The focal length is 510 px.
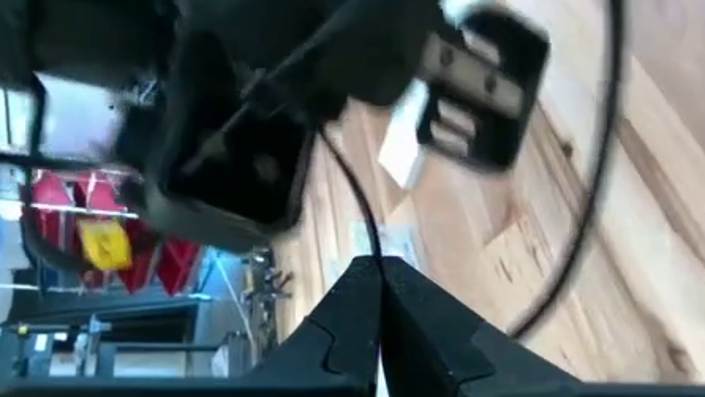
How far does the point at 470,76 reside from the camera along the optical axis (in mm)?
178

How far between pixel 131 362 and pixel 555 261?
4.133 meters

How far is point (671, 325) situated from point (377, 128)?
0.983ft

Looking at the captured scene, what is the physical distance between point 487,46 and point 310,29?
0.068 m

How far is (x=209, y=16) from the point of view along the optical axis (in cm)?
13.8

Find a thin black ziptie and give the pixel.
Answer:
(369, 217)

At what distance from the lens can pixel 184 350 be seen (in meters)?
3.924

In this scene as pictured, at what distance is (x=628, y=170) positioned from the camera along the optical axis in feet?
0.768

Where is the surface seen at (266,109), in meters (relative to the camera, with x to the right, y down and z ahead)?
(-0.028, -0.028, 0.162)

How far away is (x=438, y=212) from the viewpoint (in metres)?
0.363

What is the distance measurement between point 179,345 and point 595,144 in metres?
4.121

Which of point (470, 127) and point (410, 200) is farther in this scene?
point (410, 200)

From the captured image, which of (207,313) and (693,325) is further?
(207,313)

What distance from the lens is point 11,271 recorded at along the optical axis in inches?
144.97

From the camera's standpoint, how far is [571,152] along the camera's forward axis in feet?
0.868

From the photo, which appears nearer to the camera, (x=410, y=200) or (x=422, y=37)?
(x=422, y=37)

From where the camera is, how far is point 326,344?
2.62 inches

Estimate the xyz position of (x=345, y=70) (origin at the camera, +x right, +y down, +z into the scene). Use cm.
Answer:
(-0.2, -3.9, 15.4)
